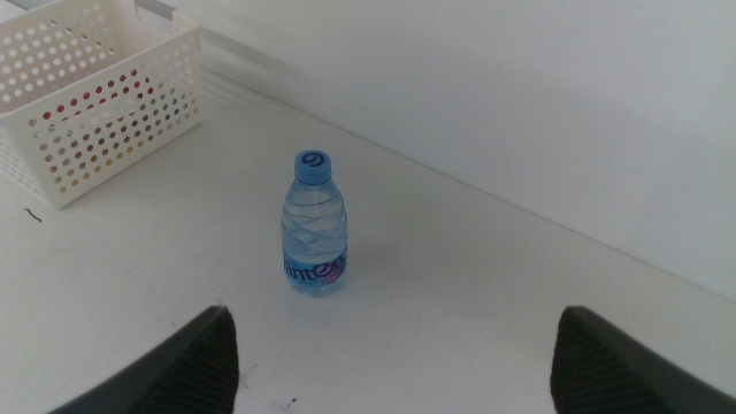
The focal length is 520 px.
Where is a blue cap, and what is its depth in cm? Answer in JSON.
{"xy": [313, 165], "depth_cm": 44.2}
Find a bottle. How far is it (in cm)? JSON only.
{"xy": [313, 216], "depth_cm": 46.5}
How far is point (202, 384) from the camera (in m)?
0.10
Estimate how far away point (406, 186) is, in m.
0.68
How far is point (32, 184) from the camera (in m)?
0.56
